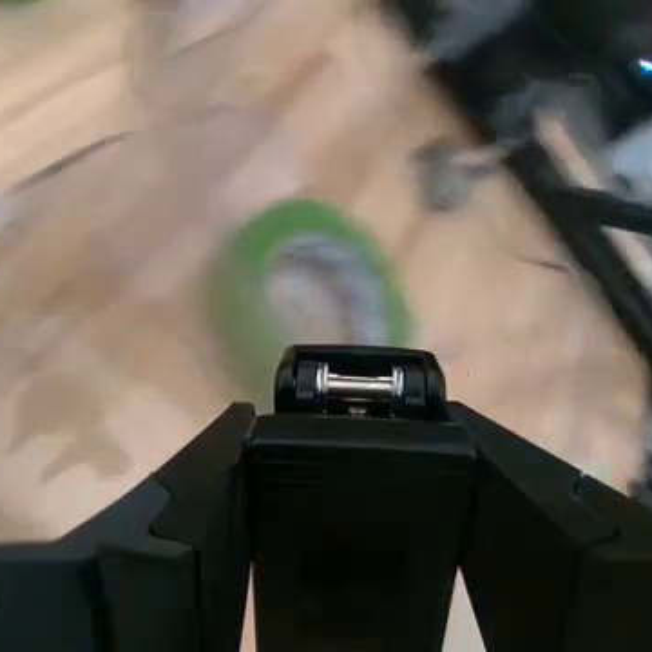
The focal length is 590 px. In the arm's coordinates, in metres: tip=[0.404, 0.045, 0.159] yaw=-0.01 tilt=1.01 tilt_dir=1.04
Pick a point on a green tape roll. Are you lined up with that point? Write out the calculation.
Green tape roll: pixel (303, 229)
Going straight down, the gripper lands at: (352, 433)
Error right in the picture: about 0.098 m, after correcting for the viewing angle (in raw pixels, the point is left of the landing spot)
Error up in the picture: about 0.176 m
Picture right, in the arm's axes = (cos(yaw), sin(yaw)) = (cos(-0.01), sin(-0.01)) = (1.000, -0.010)
Picture up, in the arm's axes = (-sin(yaw), cos(yaw)) = (0.010, 1.000)
Move = error right * picture right + error up * picture up = 0.098 * (1.000, -0.010) + 0.176 * (0.010, 1.000) = (0.100, 0.175) m
Target = tip + move = (0.404, 0.045) + (0.100, 0.175) = (0.504, 0.220) m
Distance to move = sqrt(0.100^2 + 0.175^2) = 0.202 m
Lined up (within 0.02 m)? 0.202 >= 0.02, so no
